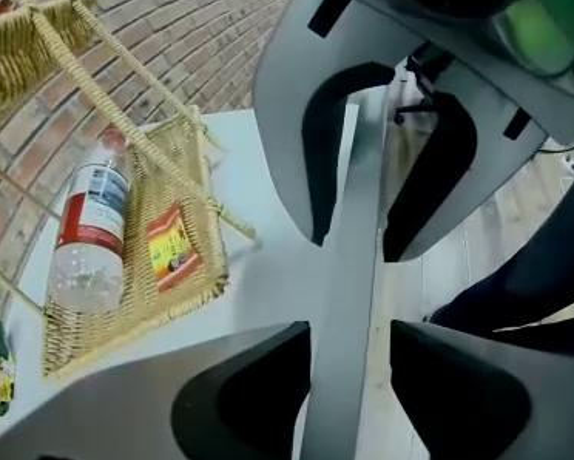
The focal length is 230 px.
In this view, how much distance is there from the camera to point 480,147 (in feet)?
0.241

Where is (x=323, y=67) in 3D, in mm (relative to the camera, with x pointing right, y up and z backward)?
(11, 63, -78)

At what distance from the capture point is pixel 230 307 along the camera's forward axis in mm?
195

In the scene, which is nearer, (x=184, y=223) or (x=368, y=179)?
(x=368, y=179)

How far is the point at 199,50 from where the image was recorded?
67.5 cm

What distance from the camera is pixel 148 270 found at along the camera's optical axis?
0.669 feet

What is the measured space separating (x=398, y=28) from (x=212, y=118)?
13.86 inches

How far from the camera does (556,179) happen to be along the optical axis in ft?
2.329

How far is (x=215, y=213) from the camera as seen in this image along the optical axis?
170 mm

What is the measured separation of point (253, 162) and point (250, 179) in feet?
0.085

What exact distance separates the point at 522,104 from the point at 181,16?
0.912 meters

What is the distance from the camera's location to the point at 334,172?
0.113m

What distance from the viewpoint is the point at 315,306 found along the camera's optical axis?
0.577 feet

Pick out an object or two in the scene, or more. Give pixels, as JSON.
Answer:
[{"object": "bottle", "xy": [88, 235]}]

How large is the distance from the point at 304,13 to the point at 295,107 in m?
0.038

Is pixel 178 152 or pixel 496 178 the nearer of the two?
pixel 496 178

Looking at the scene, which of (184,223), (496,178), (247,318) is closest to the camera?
(496,178)

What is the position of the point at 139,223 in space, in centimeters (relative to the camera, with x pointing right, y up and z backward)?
(-15.9, 0.5, -24.4)
